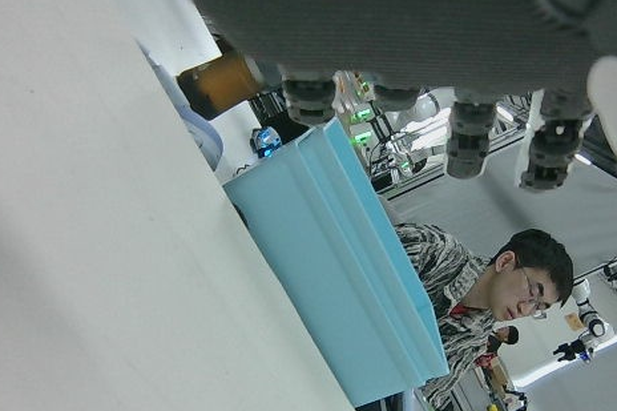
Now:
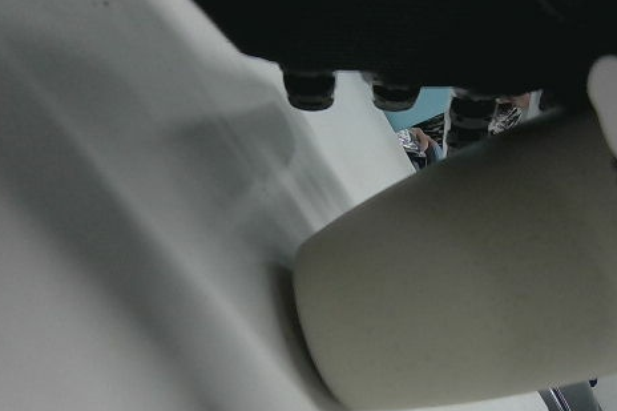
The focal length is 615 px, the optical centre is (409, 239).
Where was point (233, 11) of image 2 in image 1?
on the gripper
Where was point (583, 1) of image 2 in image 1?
on the gripper
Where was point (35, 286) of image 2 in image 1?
out of view
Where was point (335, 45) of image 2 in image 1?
on the gripper
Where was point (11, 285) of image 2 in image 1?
out of view
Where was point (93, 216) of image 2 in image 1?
out of view
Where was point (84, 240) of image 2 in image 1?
out of view
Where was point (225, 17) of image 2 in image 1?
on the gripper
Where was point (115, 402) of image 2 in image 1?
out of view
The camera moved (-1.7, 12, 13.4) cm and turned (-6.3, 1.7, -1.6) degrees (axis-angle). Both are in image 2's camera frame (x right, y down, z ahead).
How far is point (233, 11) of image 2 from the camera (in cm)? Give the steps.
Match in image 1: it moves with the camera, so can't triangulate
Depth: about 8.7 cm
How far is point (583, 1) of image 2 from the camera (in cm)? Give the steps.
Match in image 1: it moves with the camera, so can't triangulate
Depth: about 7.3 cm
